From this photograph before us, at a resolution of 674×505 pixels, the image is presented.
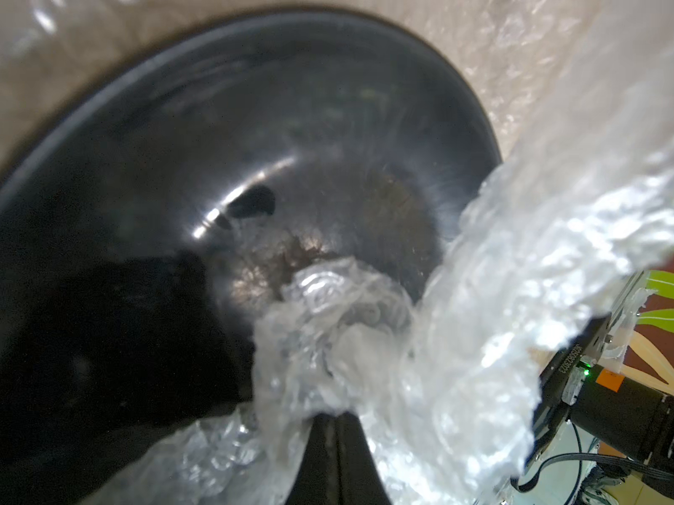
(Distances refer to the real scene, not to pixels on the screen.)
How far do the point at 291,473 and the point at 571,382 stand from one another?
0.318 metres

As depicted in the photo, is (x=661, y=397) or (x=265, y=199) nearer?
(x=265, y=199)

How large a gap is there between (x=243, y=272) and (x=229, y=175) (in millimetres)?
26

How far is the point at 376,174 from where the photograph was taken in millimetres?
95

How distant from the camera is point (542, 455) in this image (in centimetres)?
29.9

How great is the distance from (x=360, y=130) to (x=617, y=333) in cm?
45.3

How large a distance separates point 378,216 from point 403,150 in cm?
2.3

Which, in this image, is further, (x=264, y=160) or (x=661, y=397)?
(x=661, y=397)

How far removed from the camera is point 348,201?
0.304ft

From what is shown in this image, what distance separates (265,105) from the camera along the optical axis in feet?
0.226

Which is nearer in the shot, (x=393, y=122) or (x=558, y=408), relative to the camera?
(x=393, y=122)

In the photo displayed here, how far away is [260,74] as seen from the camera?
0.064 m

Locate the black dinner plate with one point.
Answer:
[150,174]

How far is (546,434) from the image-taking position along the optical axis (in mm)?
288

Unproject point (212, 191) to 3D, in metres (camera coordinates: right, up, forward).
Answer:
(-0.031, 0.015, 0.071)

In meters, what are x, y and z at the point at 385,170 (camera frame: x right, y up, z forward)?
(0.016, 0.026, 0.096)

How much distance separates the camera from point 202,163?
0.066 metres

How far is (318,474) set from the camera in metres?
0.063
